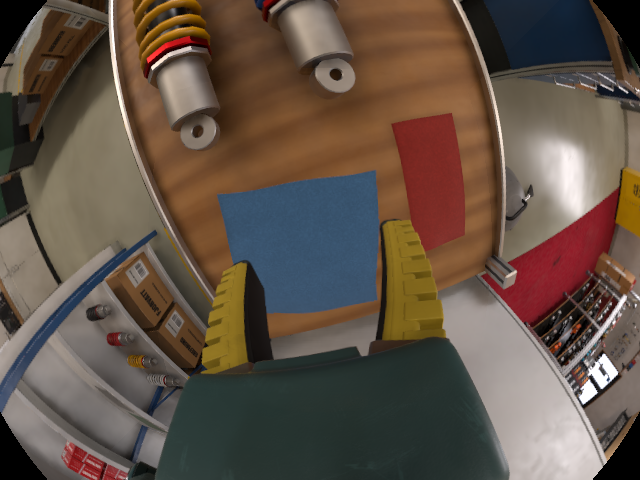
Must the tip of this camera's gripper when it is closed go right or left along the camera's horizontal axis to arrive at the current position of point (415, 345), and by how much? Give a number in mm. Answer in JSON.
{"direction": "right", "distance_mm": 24}

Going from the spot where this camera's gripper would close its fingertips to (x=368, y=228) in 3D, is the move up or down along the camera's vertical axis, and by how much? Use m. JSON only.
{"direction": "up", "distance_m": 0.029}

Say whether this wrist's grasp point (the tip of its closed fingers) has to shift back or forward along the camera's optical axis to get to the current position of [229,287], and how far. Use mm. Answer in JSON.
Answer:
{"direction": "back", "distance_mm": 28}

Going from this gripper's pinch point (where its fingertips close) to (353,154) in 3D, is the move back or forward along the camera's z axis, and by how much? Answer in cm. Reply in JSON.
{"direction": "forward", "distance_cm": 9.7}

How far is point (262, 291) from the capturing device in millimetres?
141

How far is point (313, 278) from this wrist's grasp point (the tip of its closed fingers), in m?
0.17

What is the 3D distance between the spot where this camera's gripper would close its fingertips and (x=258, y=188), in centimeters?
15.3

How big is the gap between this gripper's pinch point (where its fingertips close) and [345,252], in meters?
0.15

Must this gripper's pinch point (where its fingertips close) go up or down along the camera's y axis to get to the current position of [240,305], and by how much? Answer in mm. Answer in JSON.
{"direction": "down", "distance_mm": 17}

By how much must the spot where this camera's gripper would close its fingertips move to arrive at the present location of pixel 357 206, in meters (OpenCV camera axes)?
(0.047, -0.055, 0.123)

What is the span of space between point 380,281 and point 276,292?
156 millimetres

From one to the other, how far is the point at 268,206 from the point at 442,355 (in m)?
0.25

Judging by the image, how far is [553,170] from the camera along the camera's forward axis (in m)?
1.00

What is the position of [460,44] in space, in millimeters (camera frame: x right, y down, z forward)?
(188, -262, 164)

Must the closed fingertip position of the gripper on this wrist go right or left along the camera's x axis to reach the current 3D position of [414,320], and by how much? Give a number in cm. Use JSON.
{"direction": "right", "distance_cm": 3.1}

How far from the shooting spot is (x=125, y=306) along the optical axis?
35.47 inches

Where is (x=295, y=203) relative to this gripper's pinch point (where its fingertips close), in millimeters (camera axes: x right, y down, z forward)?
(-28, -58, 119)

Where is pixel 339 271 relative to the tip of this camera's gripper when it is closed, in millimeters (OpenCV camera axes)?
(29, 30, 163)

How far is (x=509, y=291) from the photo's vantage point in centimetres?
149.5

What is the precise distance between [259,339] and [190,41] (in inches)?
9.88
